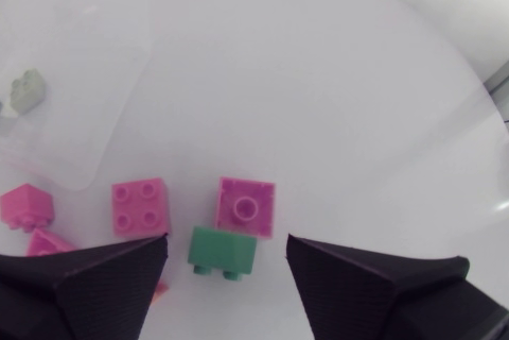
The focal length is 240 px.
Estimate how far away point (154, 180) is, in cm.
13.2
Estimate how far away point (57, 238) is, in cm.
12.6
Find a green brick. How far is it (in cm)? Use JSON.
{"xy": [222, 249], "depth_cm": 11.3}
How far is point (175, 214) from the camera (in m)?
0.147
